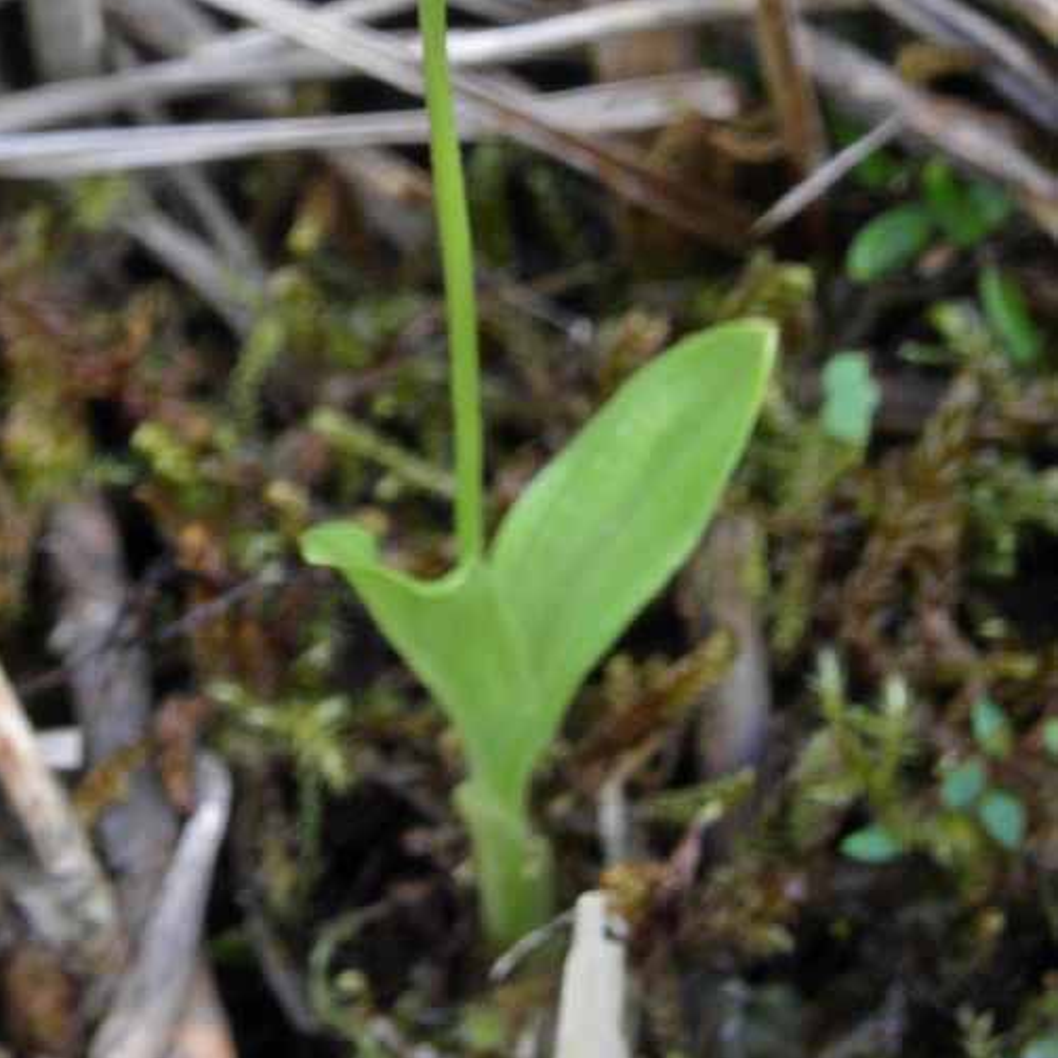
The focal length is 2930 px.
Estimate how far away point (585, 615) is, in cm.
16.2
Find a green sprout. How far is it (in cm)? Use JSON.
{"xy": [665, 413], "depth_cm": 16.1}
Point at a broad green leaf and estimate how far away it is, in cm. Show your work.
Location: (621, 514)
Opposite edges: (507, 758), (743, 320)
Apparent size = sqrt((743 - 507)**2 + (758 - 320)**2) = 498 px
Real size ~ 2.7 cm
Distance from the camera = focal length * real size / apparent size = 2930 * 2.7 / 498 = 15.9 cm
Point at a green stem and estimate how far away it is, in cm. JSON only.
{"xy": [444, 156], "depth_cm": 14.5}
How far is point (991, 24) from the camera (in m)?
0.192
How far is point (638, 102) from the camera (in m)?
0.196
